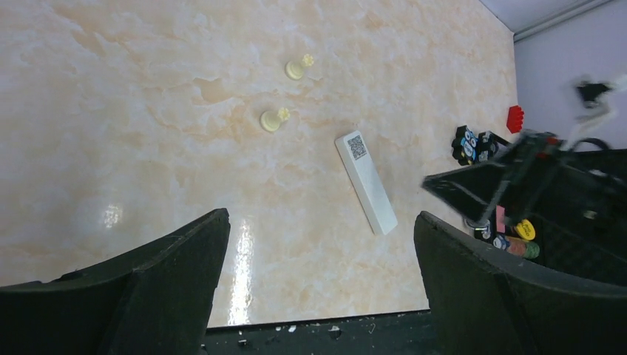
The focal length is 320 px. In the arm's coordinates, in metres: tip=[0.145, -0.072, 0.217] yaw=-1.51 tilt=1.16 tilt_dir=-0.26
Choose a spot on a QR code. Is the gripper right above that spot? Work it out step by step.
QR code: at (358, 148)
Going straight down, the gripper lands at: (193, 229)
Error right in the image ≈ 0.208 m
Error up in the image ≈ 0.114 m
Image right, in the arm's axes = (cos(yaw), sin(yaw)) = (cos(-1.51), sin(-1.51)) = (0.061, -0.998)
Image up, in the arm's axes = (-sin(yaw), cos(yaw)) = (0.998, 0.061)
Move = error right · image right + error up · image up = 0.208 · (0.061, -0.998) + 0.114 · (0.998, 0.061) = (0.126, -0.201) m
Target = tip + move = (0.145, -0.072) + (0.126, -0.201) = (0.271, -0.273) m
Length of the move = √(0.126² + (-0.201)²) = 0.237 m
Lined up (within 0.02 m)? 0.237 ≥ 0.02, so no
